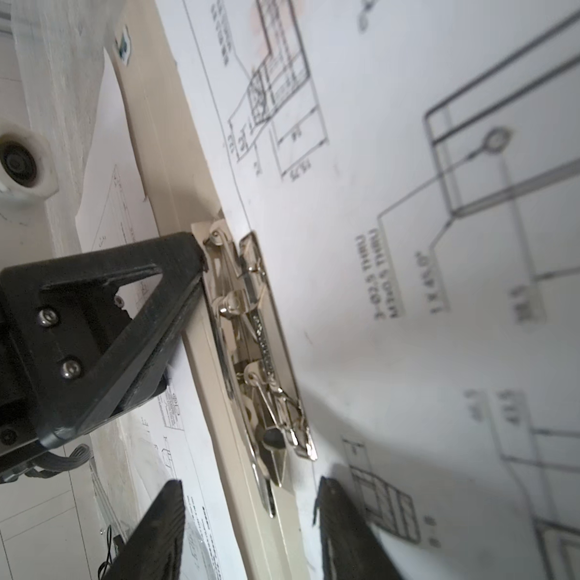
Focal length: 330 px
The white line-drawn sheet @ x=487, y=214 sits 87 mm from the gripper's fingertips.
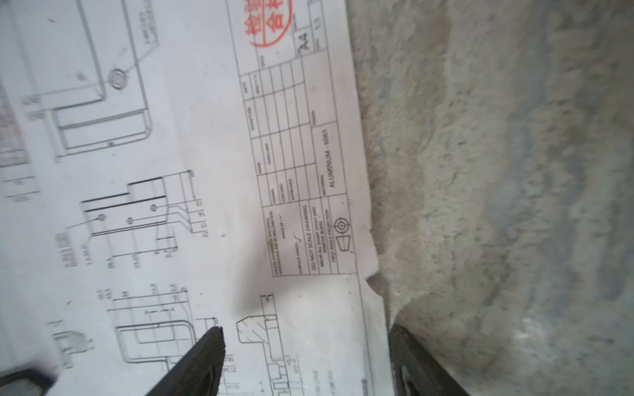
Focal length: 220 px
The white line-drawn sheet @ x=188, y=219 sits 72 mm from the gripper's fingertips.
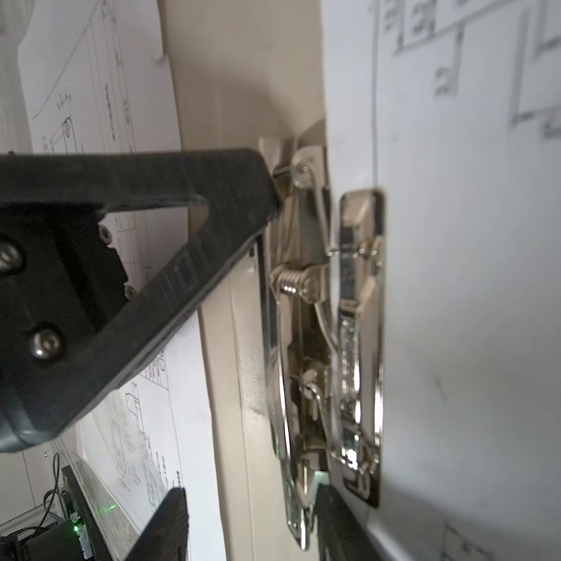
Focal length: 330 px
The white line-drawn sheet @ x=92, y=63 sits 188 mm from the gripper's fingertips.
